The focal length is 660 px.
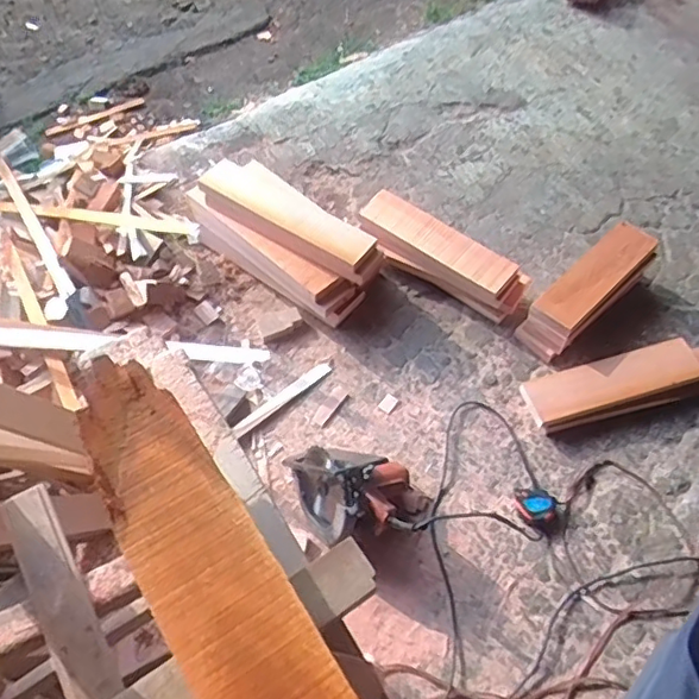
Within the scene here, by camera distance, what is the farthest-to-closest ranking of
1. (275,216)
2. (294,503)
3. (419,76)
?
(419,76)
(275,216)
(294,503)

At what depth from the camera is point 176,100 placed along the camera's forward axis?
2.246 m

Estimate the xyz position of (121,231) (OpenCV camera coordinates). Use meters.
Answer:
(-0.566, -0.294, 1.653)

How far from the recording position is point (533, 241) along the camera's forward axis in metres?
1.835

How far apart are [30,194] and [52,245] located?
270 millimetres

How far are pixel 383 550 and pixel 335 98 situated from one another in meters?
1.427

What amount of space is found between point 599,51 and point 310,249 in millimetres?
1377

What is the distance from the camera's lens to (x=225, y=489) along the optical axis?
25.54 inches

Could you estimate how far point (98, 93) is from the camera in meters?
2.242

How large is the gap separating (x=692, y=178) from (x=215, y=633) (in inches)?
78.09

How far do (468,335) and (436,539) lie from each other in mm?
531

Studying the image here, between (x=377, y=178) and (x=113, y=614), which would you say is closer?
(x=113, y=614)

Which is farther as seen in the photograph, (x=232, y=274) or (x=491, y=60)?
(x=491, y=60)

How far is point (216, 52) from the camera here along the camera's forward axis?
2.370 meters

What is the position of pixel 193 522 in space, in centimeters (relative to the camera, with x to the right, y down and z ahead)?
(-14.9, 16.5, 63.4)

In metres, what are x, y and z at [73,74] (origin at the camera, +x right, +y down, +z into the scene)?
(-0.960, -0.955, 2.307)

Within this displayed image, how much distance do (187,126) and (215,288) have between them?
2.433 feet

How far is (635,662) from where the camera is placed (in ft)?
4.227

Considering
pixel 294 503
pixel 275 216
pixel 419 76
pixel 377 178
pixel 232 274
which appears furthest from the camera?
pixel 419 76

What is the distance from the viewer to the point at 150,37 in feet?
7.954

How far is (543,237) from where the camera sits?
6.065ft

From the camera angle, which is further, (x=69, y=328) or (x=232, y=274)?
(x=232, y=274)

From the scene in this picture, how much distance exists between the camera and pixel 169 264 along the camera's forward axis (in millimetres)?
1685
